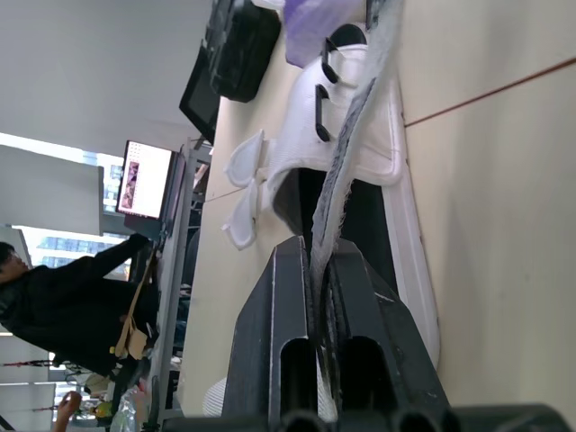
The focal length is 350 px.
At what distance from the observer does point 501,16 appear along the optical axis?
0.160 metres

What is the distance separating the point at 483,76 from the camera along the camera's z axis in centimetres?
16.5

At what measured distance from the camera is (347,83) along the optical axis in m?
0.208

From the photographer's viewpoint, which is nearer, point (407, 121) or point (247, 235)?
point (407, 121)

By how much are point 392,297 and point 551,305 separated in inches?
3.76

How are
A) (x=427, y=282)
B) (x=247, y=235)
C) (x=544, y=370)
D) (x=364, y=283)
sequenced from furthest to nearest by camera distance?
(x=247, y=235), (x=427, y=282), (x=544, y=370), (x=364, y=283)

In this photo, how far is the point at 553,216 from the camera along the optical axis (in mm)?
129

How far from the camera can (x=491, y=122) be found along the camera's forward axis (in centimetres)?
15.7

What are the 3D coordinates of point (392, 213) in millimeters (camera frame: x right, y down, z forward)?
(53, -3, 182)

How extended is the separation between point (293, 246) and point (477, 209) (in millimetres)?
115

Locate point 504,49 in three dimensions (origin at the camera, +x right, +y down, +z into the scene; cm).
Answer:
(9.8, -7.8, 15.7)

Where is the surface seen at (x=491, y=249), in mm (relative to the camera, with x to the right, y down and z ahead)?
(87, 13, 150)

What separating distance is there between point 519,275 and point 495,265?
0.037ft

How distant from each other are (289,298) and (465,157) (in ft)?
0.461

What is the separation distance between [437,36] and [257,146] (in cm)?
24.2

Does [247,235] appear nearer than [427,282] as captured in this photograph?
No

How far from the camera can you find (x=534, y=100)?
141 millimetres

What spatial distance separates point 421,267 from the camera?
0.570ft

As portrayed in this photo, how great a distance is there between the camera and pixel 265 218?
426mm

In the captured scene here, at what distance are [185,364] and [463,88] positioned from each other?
2.337 feet

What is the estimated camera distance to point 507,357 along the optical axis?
0.451ft

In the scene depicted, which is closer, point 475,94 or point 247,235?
point 475,94

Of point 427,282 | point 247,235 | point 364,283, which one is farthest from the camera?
point 247,235
